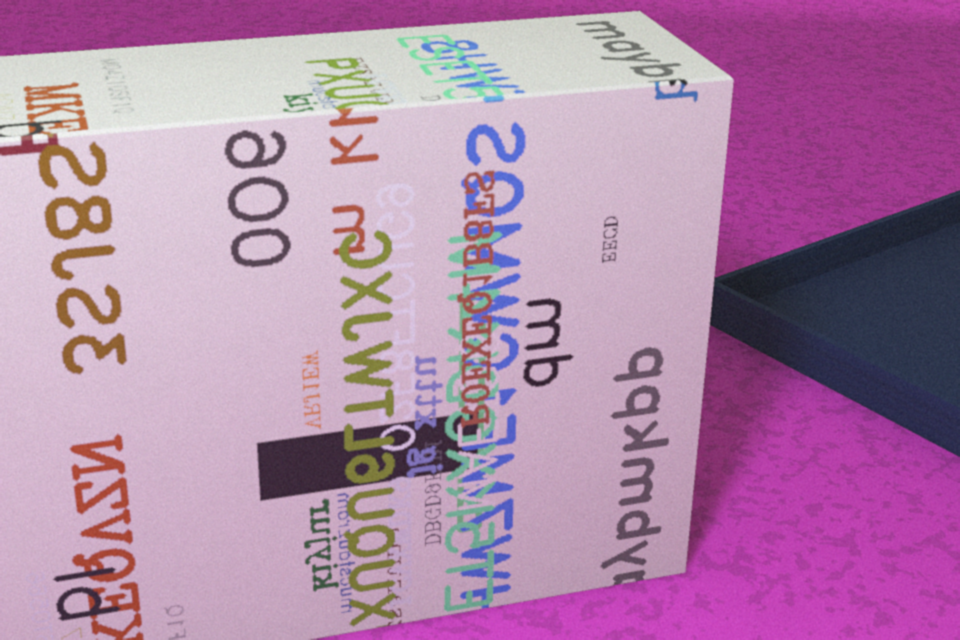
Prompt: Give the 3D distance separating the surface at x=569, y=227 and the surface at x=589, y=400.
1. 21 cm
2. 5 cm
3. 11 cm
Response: 2

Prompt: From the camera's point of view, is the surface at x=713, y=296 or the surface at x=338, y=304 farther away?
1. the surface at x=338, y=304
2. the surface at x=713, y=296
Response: 2

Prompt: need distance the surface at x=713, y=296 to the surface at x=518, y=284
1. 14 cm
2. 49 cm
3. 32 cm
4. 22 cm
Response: 4

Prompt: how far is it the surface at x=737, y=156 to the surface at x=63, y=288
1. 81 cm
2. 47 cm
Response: 2

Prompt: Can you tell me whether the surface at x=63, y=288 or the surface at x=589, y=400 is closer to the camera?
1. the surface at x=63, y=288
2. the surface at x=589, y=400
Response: 1

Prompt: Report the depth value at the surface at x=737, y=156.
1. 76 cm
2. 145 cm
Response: 1

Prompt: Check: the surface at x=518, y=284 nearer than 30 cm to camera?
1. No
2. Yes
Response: 1

